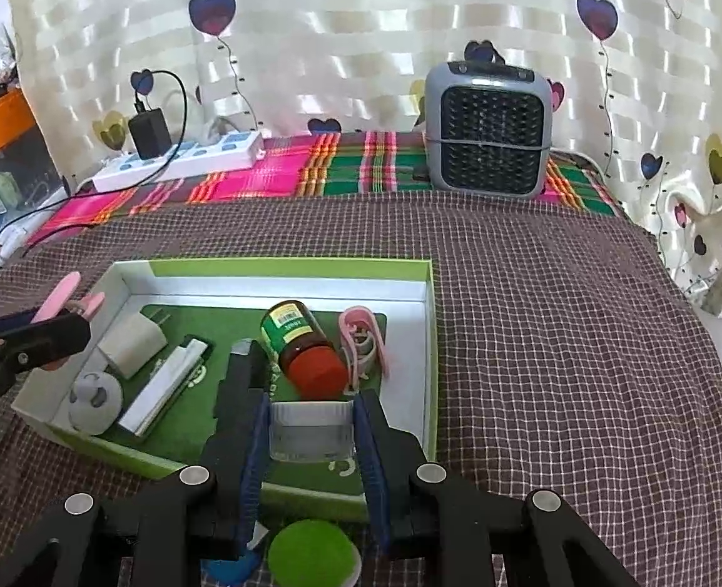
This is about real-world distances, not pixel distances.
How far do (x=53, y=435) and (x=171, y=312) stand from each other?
0.418ft

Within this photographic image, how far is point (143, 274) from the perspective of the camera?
0.262m

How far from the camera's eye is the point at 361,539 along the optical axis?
149 mm

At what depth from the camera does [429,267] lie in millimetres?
225

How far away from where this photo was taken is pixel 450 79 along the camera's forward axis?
285 mm

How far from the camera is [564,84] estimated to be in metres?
0.411

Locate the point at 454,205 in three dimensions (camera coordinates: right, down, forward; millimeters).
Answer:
(88, -81, 345)

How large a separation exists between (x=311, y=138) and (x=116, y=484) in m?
0.472

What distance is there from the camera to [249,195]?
1.267 feet

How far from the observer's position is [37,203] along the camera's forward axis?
1.551 ft

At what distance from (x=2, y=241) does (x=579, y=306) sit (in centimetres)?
73.4

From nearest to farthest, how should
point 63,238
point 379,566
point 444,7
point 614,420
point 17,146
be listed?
point 379,566
point 614,420
point 63,238
point 444,7
point 17,146

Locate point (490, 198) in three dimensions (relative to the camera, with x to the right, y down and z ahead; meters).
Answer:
(0.123, -0.089, 0.341)

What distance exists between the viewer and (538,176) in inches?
12.60

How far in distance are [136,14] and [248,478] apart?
606 mm

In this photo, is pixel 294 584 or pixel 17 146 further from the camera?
pixel 17 146

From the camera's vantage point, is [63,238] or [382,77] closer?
[63,238]

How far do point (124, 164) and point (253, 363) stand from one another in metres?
0.447

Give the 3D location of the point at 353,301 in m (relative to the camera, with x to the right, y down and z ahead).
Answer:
(-0.005, 0.006, 0.255)

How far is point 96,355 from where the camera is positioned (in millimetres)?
229

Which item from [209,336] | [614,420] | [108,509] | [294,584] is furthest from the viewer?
[209,336]

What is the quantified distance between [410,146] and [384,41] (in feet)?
0.467

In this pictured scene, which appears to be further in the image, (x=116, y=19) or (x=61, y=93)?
(x=61, y=93)
